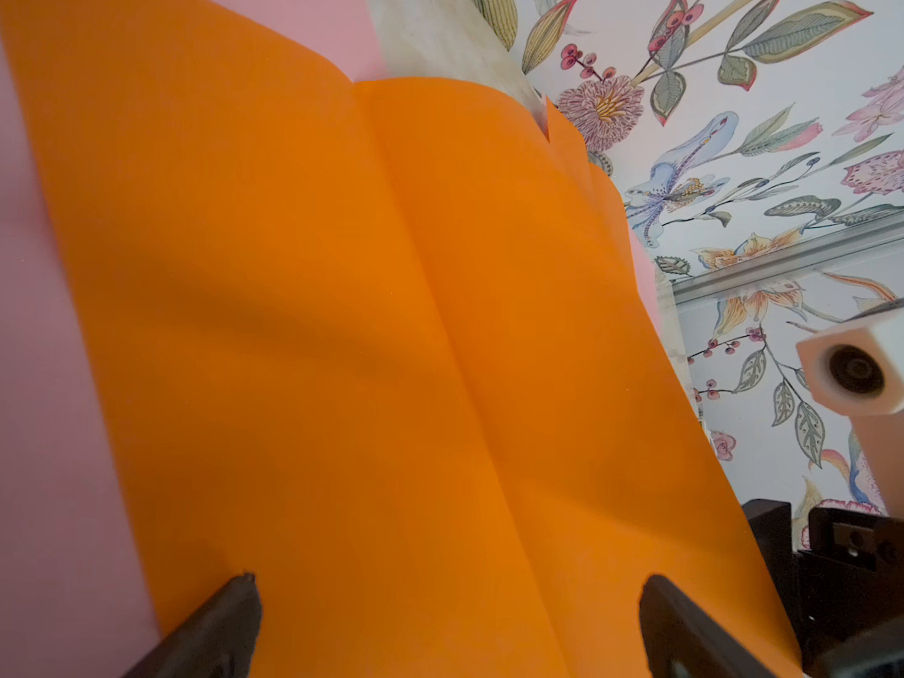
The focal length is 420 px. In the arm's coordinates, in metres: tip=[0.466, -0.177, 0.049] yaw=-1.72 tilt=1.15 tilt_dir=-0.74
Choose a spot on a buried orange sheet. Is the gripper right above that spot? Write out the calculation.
Buried orange sheet: pixel (399, 416)
Where the gripper would land: (378, 595)
Offset right in the image ≈ 0.005 m
Offset up in the image ≈ 0.046 m
Image right, in the arm's axes = (cos(yaw), sin(yaw)) = (cos(-1.72), sin(-1.72)) = (-0.149, -0.989)
Image up, in the arm's axes = (-sin(yaw), cos(yaw)) = (0.989, -0.149)
Move = offset right × image right + offset up × image up = 0.005 × (-0.149, -0.989) + 0.046 × (0.989, -0.149) = (0.045, -0.012) m
New position = tip + move = (0.466, -0.177) + (0.045, -0.012) = (0.511, -0.189) m
Length of the move = √(0.045² + (-0.012)²) = 0.047 m
Lined up (within 0.02 m)? 0.047 ≥ 0.02, so no
